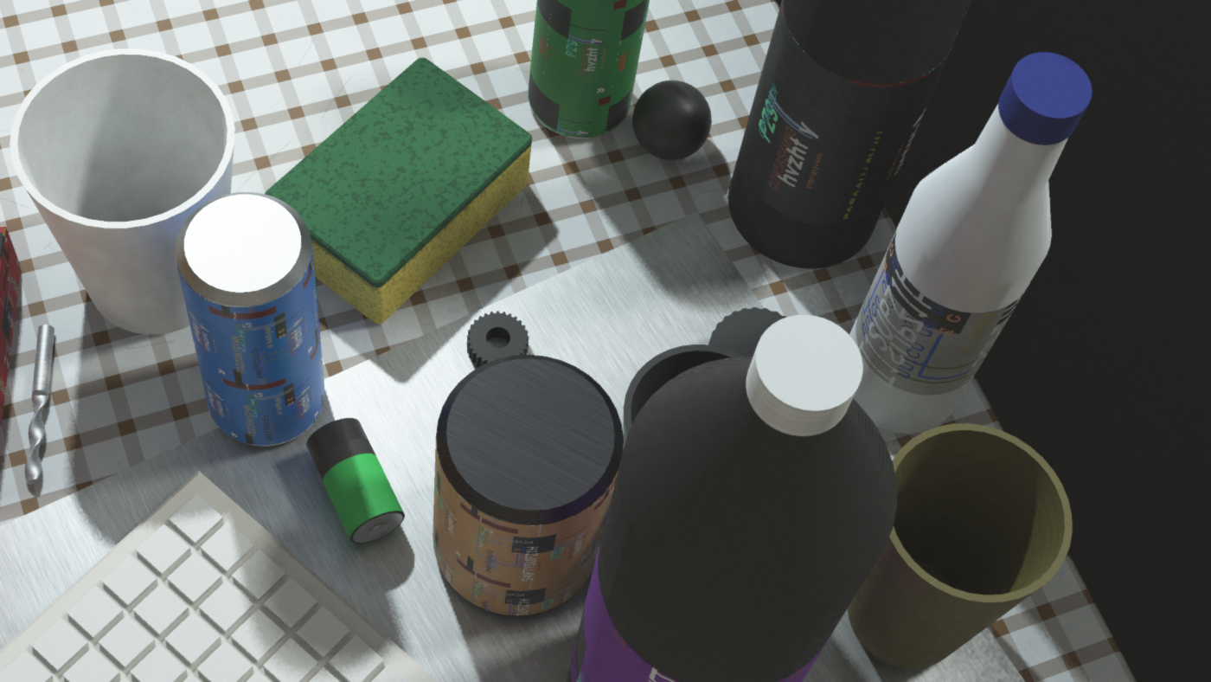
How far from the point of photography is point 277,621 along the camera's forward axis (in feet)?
2.438

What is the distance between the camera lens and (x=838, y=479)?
0.513 metres

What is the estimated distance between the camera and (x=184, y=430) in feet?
2.615

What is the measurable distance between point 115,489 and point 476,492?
19.7 centimetres

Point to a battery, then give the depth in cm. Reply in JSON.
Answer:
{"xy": [355, 480], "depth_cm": 76.5}

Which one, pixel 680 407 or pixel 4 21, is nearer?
pixel 680 407

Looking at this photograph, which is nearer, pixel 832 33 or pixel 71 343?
pixel 832 33

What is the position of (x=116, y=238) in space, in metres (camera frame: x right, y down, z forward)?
(-0.201, -0.042, 0.723)

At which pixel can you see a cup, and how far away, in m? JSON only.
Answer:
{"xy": [124, 169], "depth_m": 0.811}

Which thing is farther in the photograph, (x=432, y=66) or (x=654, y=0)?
(x=654, y=0)

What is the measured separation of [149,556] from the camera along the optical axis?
0.748 metres

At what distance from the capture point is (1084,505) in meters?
1.303

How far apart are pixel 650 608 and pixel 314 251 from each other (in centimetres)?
31.9

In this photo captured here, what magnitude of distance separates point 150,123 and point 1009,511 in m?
0.412

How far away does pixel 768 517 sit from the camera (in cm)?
51.3

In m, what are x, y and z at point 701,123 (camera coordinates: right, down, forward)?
(0.047, -0.107, 0.869)

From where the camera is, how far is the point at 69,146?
2.551 feet

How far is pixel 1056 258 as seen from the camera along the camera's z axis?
4.078ft

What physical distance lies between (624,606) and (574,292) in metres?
0.288
